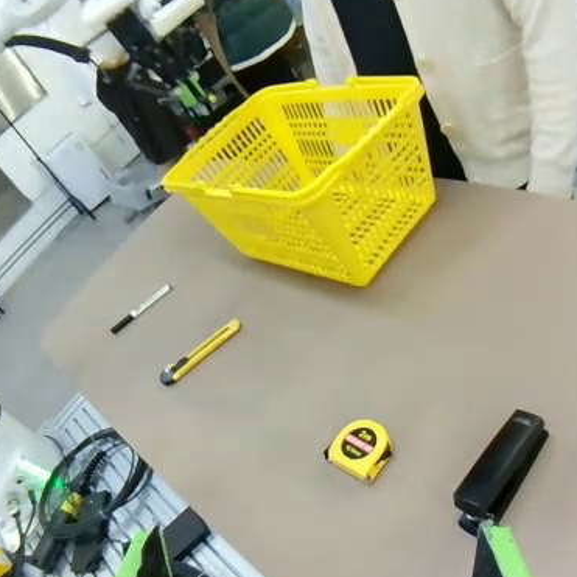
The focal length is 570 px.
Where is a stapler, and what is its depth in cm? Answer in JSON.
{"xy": [501, 465], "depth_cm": 46.2}
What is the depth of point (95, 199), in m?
4.282
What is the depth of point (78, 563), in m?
0.860
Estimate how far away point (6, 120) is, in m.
3.624
